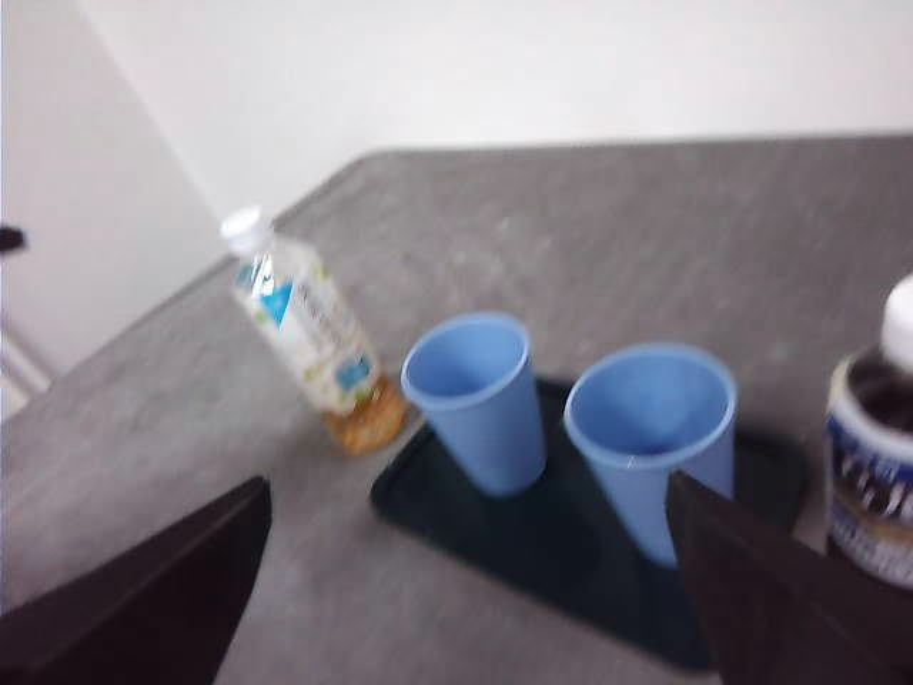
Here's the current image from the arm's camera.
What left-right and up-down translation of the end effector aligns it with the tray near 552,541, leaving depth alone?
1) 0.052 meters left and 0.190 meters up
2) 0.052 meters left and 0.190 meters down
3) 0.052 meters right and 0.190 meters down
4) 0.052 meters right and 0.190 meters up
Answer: 3
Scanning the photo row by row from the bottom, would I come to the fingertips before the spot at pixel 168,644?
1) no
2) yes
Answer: 1
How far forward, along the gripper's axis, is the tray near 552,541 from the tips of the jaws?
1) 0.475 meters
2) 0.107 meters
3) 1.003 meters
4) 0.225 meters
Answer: 4
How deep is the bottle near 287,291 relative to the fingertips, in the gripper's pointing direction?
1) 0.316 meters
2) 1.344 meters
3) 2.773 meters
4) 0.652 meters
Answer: 1
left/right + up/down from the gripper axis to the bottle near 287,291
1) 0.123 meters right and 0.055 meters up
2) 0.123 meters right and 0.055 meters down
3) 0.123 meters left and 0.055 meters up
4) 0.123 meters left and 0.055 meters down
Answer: 4
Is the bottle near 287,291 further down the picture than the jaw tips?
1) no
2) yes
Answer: 1
